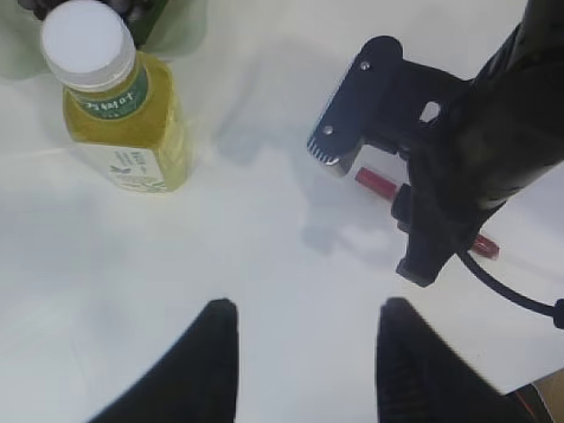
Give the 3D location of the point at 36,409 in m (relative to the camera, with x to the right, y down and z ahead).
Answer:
(-0.176, 0.142, 0.435)

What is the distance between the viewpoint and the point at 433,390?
84 millimetres

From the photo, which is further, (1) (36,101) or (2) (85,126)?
(1) (36,101)

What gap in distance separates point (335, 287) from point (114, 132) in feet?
0.712

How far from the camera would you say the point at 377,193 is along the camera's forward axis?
0.479 metres

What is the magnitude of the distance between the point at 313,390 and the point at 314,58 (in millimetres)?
273

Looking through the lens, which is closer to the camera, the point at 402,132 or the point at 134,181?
the point at 402,132

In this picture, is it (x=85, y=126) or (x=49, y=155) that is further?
(x=49, y=155)

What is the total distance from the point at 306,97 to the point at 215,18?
0.347 feet

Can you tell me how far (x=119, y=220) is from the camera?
0.463 m

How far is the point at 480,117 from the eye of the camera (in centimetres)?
25.8

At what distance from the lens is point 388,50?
31.5 cm

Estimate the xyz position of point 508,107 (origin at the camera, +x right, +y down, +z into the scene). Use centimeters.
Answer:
(9.2, -4.2, 23.3)

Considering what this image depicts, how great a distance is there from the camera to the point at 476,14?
51.7cm

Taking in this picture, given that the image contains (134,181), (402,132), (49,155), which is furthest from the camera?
(49,155)

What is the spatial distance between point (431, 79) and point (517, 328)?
9.94 inches

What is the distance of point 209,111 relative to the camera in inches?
19.07

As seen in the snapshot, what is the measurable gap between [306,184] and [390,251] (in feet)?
0.288

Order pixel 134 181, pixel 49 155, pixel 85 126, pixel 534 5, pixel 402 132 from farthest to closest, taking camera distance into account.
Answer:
pixel 49 155 > pixel 134 181 > pixel 85 126 > pixel 402 132 > pixel 534 5

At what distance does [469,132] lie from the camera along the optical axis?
270 mm

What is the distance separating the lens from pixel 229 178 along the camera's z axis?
1.558 ft

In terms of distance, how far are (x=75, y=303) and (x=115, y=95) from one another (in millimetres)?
211

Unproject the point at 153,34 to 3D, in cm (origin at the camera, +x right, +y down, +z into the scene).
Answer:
(-10.2, -14.0, 46.2)
